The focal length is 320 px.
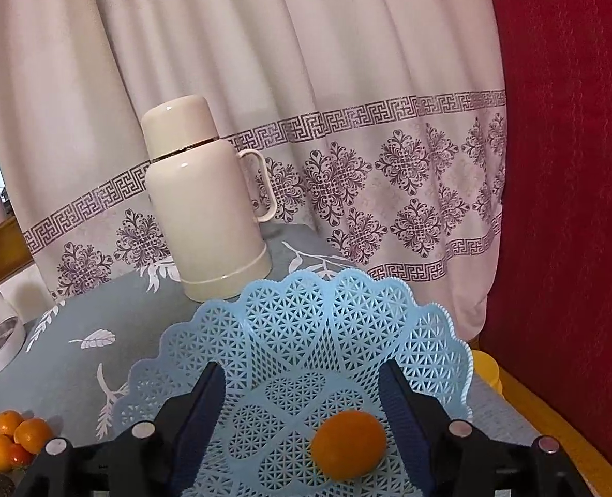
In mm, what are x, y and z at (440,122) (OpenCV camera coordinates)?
(335, -325, 710)

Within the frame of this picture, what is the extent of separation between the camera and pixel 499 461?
2.23 inches

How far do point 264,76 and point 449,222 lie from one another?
1.991 feet

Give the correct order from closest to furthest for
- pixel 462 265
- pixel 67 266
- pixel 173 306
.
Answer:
pixel 173 306
pixel 67 266
pixel 462 265

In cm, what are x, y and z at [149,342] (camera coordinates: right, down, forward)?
(-17.7, 10.2, 31.7)

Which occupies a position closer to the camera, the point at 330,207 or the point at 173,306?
the point at 173,306

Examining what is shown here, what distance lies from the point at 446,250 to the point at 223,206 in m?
0.69

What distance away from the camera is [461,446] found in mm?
63

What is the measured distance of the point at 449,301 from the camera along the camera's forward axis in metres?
0.84

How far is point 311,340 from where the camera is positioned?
0.810 feet

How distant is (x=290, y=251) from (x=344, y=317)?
0.733ft

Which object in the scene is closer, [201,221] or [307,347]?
[307,347]

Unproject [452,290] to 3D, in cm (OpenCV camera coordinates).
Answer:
(43.7, 11.6, 87.3)

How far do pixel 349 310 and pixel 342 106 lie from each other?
0.55 m

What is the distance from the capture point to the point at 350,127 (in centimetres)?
67.1

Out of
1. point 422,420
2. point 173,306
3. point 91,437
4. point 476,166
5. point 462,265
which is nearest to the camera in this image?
point 422,420

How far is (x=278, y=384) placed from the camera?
0.740 ft

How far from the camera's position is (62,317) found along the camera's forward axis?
436 millimetres

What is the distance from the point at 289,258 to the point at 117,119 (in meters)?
0.42

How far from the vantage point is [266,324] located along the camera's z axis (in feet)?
0.84

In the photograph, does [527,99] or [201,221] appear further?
[527,99]

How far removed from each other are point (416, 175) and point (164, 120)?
54.6 centimetres

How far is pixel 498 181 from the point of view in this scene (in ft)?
2.77
